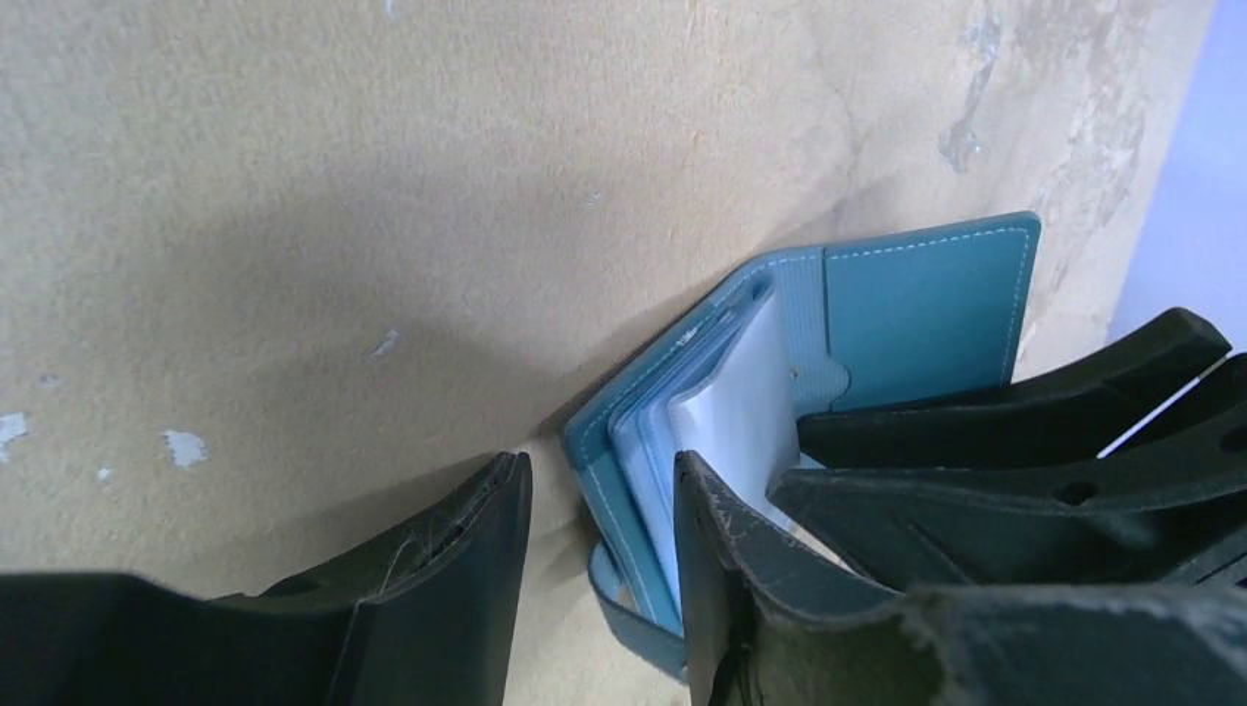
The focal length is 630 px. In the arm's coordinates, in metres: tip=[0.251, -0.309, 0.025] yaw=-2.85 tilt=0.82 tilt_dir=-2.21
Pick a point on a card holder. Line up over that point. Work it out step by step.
Card holder: at (902, 305)
Going straight down, the gripper lands at: (590, 459)
Gap right in the picture ≈ 0.103 m
Gap up in the picture ≈ 0.023 m
Picture right, in the arm's axes = (cos(yaw), sin(yaw)) = (cos(-2.85), sin(-2.85)) = (-0.958, -0.287)
Picture up, in the arm's axes = (-sin(yaw), cos(yaw)) = (0.287, -0.958)
Move = gap right * picture right + gap up * picture up = 0.103 * (-0.958, -0.287) + 0.023 * (0.287, -0.958) = (-0.092, -0.052) m
Goal = tip + move = (0.251, -0.309) + (-0.092, -0.052) = (0.159, -0.361) m
Length of the move = sqrt((-0.092)^2 + (-0.052)^2) = 0.106 m
Lined up before the move (within 0.02 m)? 0.106 >= 0.02, so no
